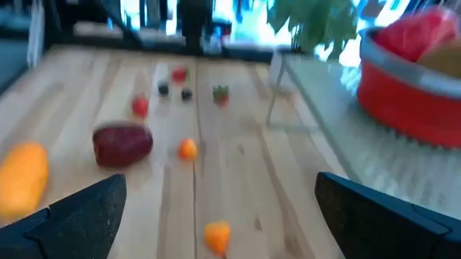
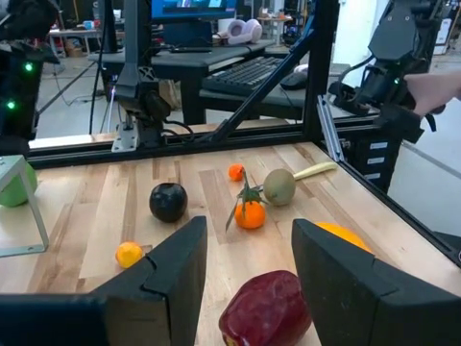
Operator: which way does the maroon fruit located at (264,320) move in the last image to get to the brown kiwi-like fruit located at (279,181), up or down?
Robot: up
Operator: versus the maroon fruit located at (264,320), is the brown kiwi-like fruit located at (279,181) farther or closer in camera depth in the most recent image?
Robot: farther
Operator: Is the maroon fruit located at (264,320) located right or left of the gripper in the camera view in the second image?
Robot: right
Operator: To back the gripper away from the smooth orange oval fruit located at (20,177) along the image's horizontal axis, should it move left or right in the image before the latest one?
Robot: right
